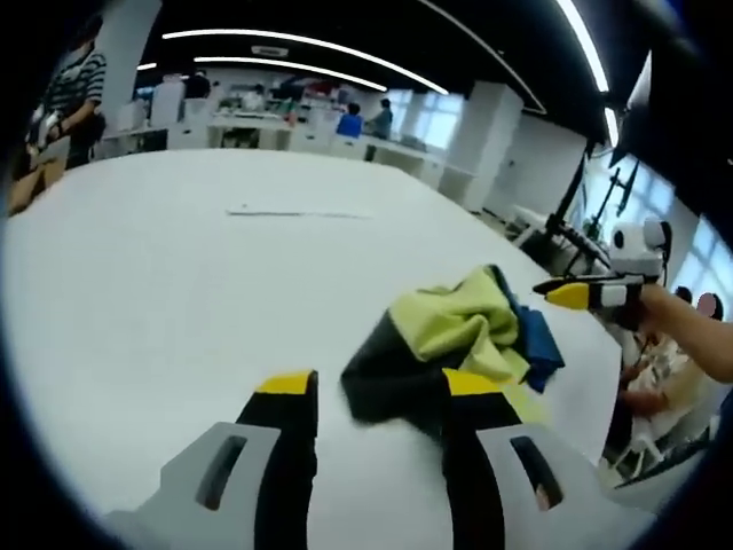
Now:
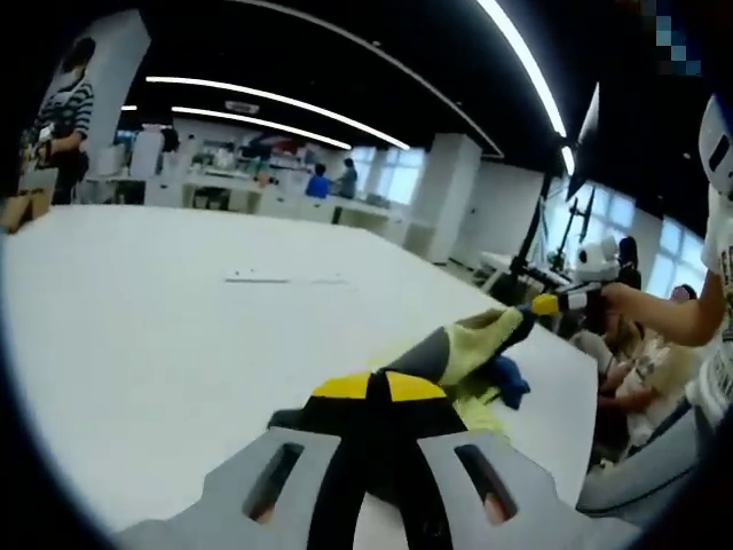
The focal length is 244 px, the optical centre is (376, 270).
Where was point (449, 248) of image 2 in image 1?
[484, 197]
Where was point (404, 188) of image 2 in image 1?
[442, 133]
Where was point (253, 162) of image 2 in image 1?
[284, 103]
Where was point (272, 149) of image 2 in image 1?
[304, 90]
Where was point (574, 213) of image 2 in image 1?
[614, 183]
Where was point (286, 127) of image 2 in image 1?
[319, 69]
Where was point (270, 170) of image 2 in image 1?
[302, 110]
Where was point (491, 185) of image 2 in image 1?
[532, 140]
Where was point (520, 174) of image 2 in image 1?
[562, 133]
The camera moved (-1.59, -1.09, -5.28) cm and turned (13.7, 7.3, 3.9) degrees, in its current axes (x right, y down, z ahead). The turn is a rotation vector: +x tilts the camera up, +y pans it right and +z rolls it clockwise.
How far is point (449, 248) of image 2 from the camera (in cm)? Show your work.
In image 1: (484, 197)
Lens distortion: too large to triangulate
Depth by eye: about 448.3 cm
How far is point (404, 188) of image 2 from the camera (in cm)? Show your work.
In image 1: (442, 133)
Lens distortion: too large to triangulate
Depth by eye: about 505.9 cm
